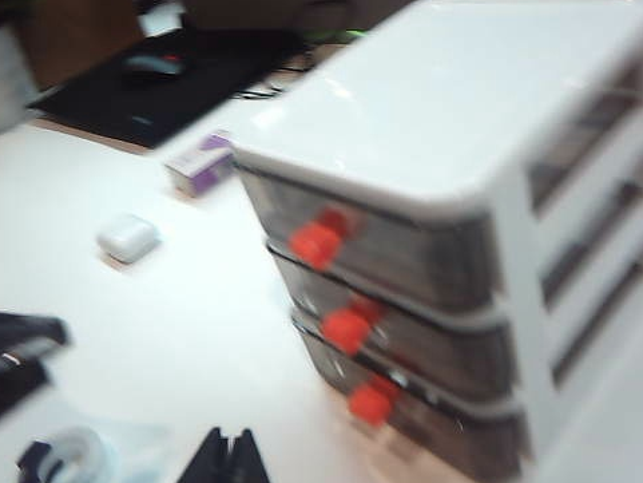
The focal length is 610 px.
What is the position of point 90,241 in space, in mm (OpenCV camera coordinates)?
(-216, 0, 559)

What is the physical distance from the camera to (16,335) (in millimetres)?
209

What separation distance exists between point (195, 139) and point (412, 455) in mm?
469

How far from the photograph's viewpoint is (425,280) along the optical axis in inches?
8.83

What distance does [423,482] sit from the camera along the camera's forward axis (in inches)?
11.60

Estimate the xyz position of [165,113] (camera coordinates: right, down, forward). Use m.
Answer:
(-0.186, -0.153, 0.711)

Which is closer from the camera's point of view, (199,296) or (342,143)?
(342,143)

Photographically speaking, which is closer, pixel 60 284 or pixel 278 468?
pixel 278 468

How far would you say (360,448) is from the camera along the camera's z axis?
0.32 meters

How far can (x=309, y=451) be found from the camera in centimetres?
32.4

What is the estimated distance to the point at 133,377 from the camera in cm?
40.0

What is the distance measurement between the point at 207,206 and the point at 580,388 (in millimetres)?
354

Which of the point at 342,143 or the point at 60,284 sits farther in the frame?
the point at 60,284

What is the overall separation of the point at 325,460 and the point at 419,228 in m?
0.16

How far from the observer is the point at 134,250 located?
0.51 meters

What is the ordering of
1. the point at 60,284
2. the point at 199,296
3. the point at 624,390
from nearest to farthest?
the point at 624,390
the point at 199,296
the point at 60,284

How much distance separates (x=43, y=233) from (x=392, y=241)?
1.581ft

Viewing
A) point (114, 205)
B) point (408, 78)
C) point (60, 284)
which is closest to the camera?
point (408, 78)

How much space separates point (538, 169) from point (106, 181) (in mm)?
536

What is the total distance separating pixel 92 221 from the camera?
23.18 inches

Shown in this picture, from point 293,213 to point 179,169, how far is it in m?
0.33

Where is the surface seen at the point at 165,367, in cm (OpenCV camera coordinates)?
(-10.3, 8.3, 40.1)

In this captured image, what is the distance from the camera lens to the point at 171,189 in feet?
1.97
